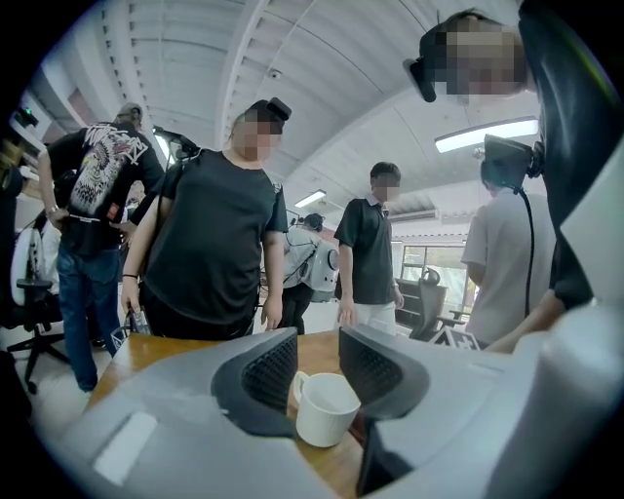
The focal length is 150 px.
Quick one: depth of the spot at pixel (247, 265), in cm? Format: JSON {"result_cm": 43.9}
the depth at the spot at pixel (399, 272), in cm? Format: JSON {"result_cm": 417.3}
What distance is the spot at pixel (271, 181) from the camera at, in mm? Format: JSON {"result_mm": 573}
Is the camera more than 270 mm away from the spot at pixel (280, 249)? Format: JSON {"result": true}
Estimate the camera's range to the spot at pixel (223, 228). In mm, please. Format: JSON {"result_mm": 369}
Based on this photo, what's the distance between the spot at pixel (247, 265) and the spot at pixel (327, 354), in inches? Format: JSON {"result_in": 15.2}
